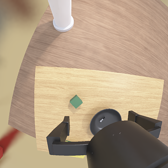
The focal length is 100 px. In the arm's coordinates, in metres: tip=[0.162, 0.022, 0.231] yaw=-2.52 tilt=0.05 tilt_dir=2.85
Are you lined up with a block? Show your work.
Block: pixel (76, 101)
Spot straight below the gripper: (82, 92)
Gap right in the picture: about -0.031 m
Gap up in the picture: about -0.029 m
Picture right, in the arm's axes = (cos(yaw), sin(yaw)) = (cos(-2.52), sin(-2.52)) = (-0.813, -0.582)
Picture up, in the arm's axes = (-sin(yaw), cos(yaw)) = (0.582, -0.813)
Move = gap right * picture right + gap up * picture up = -0.031 * (-0.813, -0.582) + (-0.029) * (0.582, -0.813) = (0.008, 0.042) m
New position = tip + move = (0.162, 0.022) + (0.008, 0.042) = (0.170, 0.064) m
Distance to move = sqrt(0.008^2 + 0.042^2) = 0.043 m
Lined up (within 0.02 m)? 0.043 >= 0.02, so no
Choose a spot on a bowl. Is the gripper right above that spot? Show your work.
Bowl: pixel (108, 119)
Spot straight below the gripper: (82, 92)
Gap right in the picture: about 0.116 m
Gap up in the picture: about -0.137 m
Picture right, in the arm's axes = (cos(yaw), sin(yaw)) = (cos(-2.52), sin(-2.52)) = (-0.813, -0.582)
Picture up, in the arm's axes = (-sin(yaw), cos(yaw)) = (0.582, -0.813)
Move = gap right * picture right + gap up * picture up = 0.116 * (-0.813, -0.582) + (-0.137) * (0.582, -0.813) = (-0.174, 0.044) m
New position = tip + move = (0.162, 0.022) + (-0.174, 0.044) = (-0.012, 0.066) m
Distance to move = sqrt((-0.174)^2 + 0.044^2) = 0.179 m
Lined up (within 0.02 m)? 0.179 >= 0.02, so no
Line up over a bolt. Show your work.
Bolt: pixel (102, 119)
Spot straight below the gripper: (82, 92)
Gap right in the picture: about 0.082 m
Gap up in the picture: about -0.126 m
Picture right, in the arm's axes = (cos(yaw), sin(yaw)) = (cos(-2.52), sin(-2.52)) = (-0.813, -0.582)
Picture up, in the arm's axes = (-sin(yaw), cos(yaw)) = (0.582, -0.813)
Move = gap right * picture right + gap up * picture up = 0.082 * (-0.813, -0.582) + (-0.126) * (0.582, -0.813) = (-0.140, 0.055) m
New position = tip + move = (0.162, 0.022) + (-0.140, 0.055) = (0.022, 0.077) m
Distance to move = sqrt((-0.140)^2 + 0.055^2) = 0.150 m
Lined up to begin with (within 0.02 m)? 0.150 >= 0.02, so no
